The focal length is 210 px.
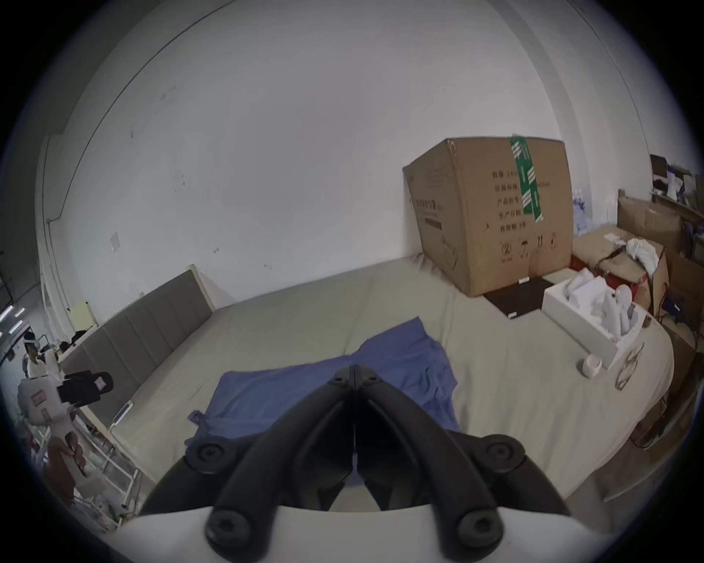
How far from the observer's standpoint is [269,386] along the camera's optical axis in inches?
18.98

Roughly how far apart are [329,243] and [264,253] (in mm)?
412

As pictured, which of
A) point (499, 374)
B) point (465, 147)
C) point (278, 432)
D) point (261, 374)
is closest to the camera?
point (278, 432)

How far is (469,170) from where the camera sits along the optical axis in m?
0.461

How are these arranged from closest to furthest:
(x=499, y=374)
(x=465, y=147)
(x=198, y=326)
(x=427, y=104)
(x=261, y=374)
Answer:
(x=499, y=374) → (x=465, y=147) → (x=261, y=374) → (x=427, y=104) → (x=198, y=326)

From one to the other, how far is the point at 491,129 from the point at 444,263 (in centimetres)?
96.4

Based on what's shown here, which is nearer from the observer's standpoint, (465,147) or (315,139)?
(465,147)

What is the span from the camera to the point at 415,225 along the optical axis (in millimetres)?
1115

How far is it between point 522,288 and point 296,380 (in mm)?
749

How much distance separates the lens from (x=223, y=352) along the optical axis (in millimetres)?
721

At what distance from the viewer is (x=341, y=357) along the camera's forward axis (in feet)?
1.726

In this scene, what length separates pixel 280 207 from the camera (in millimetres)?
1096

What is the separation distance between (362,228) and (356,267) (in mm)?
228

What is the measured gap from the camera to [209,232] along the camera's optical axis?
1.144 metres

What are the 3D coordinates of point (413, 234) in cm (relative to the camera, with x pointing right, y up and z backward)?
(35.3, 27.1, -113.2)

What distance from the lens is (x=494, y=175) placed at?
17.94 inches

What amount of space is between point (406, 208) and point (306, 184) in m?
0.566

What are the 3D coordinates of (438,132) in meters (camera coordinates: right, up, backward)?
(0.482, 0.834, -0.901)

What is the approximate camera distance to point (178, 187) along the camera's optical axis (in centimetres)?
101.7

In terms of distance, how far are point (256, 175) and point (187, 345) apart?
1.036m

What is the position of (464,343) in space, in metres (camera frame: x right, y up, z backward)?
(0.272, -0.150, -0.442)

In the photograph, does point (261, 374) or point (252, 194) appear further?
point (252, 194)
